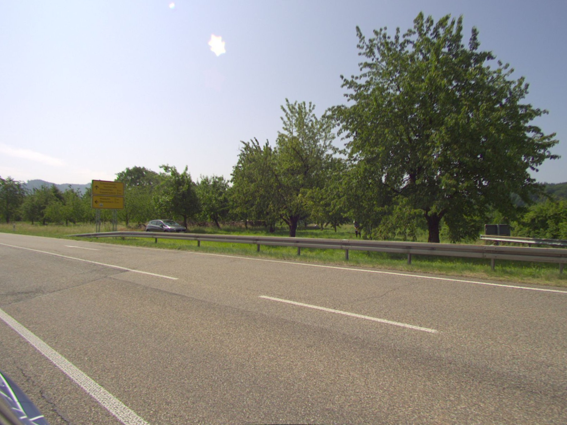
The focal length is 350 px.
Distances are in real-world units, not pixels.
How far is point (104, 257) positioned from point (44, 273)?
443cm

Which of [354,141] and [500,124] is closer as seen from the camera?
[500,124]

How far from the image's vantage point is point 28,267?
1141 centimetres

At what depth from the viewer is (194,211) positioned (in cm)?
3414

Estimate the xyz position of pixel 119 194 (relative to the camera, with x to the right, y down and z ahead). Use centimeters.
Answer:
(-1306, -141, 2832)

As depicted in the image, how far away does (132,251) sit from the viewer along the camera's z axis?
55.7 feet

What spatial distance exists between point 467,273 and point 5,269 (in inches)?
522

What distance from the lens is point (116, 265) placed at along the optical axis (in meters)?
11.6

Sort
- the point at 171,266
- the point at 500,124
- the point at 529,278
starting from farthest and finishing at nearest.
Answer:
the point at 500,124 > the point at 171,266 > the point at 529,278

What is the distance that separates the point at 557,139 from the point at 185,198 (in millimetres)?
28718

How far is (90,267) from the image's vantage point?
1125 cm

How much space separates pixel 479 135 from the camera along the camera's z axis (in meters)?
13.1

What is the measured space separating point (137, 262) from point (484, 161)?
39.3ft

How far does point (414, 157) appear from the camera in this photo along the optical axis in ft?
43.0

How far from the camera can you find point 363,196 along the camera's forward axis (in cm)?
1737

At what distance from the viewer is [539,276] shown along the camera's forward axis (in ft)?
25.0

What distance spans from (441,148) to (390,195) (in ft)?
11.2

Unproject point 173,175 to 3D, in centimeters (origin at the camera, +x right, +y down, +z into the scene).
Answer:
(-1049, -346, 3399)

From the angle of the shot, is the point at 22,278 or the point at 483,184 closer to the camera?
the point at 22,278

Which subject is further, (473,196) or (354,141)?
(354,141)

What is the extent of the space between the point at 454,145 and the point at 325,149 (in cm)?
1055

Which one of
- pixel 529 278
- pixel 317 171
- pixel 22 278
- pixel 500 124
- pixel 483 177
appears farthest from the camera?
pixel 317 171

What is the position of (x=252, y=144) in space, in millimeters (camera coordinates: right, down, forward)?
(-2977, -6444, 34341)
